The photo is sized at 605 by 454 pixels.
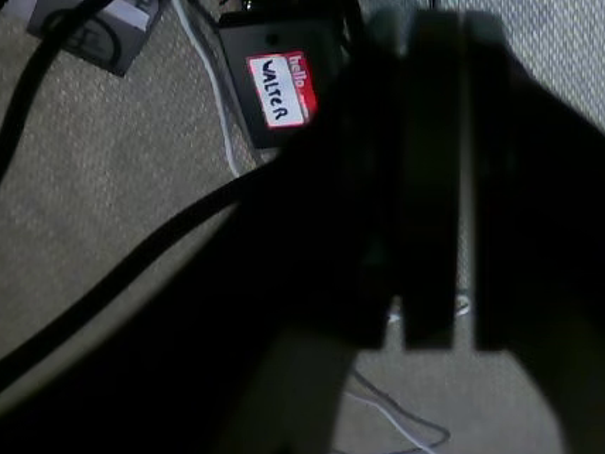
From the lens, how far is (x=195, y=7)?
1.883ft

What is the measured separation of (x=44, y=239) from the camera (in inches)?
29.29

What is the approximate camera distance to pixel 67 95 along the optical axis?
2.094 ft

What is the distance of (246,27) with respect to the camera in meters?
0.505

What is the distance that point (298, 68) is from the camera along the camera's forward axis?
52.1 centimetres

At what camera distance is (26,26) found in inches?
23.39

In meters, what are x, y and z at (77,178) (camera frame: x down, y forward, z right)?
(-0.043, 0.692, -0.182)

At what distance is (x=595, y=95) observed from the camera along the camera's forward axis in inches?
22.90

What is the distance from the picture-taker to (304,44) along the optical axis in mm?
508

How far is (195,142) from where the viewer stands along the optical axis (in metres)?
0.657

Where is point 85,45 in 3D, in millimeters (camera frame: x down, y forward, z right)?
(-135, 599, -156)

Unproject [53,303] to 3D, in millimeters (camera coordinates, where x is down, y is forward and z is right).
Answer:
(68, 798, -227)
